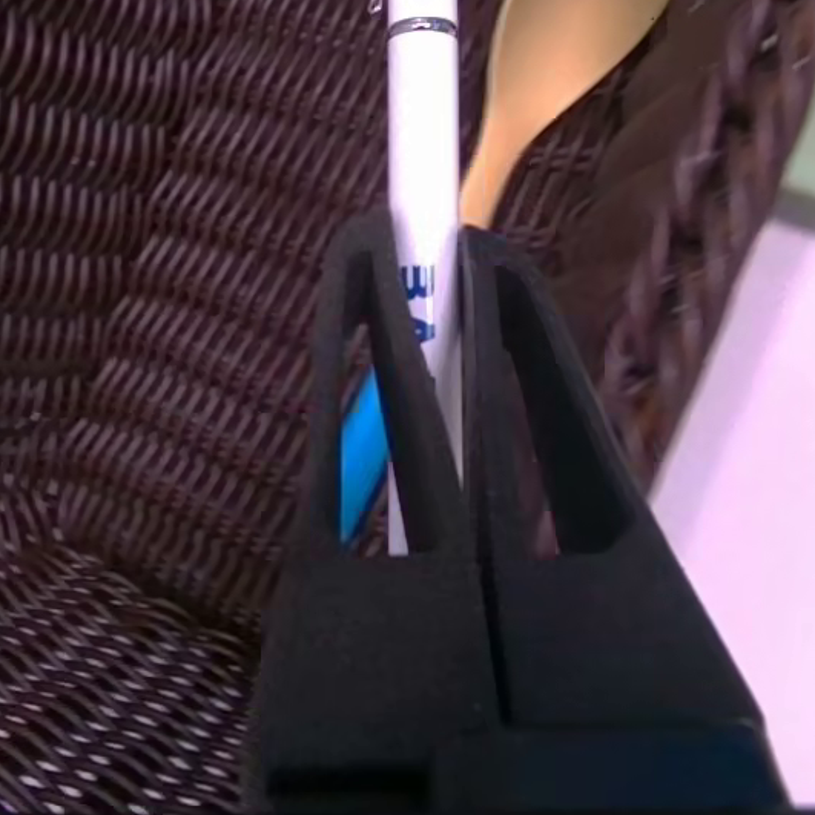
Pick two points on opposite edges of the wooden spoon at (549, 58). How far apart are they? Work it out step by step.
Actual size ≈ 3.0 cm
Opposite edges: (497, 15), (590, 91)
Apparent size = sqrt((590 - 497)^2 + (91 - 15)^2) = 120 px
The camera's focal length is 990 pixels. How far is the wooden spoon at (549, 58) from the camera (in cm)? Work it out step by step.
Distance = focal length * actual size / apparent size = 990 * 3.0 / 120 = 24.8 cm
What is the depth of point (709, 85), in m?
0.162
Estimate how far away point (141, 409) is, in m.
0.301
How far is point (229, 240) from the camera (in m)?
0.295
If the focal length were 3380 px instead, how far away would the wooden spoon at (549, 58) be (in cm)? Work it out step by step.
Distance = focal length * actual size / apparent size = 3380 * 3.0 / 120 = 84.5 cm
